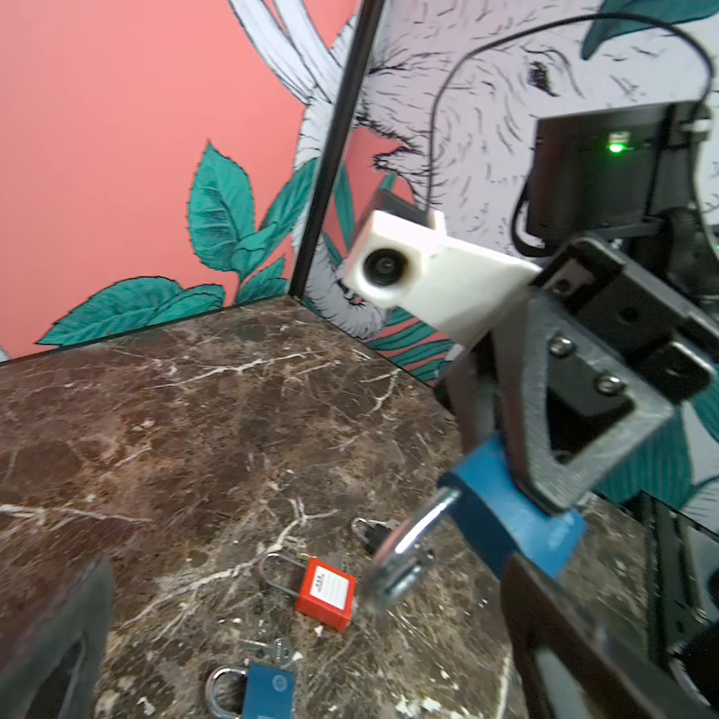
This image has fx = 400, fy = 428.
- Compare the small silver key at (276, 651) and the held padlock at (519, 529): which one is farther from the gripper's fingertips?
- the small silver key
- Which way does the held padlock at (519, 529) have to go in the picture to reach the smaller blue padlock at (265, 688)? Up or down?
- down
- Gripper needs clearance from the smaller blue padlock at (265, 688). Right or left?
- right
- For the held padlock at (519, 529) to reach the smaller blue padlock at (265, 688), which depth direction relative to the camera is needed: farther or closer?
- farther
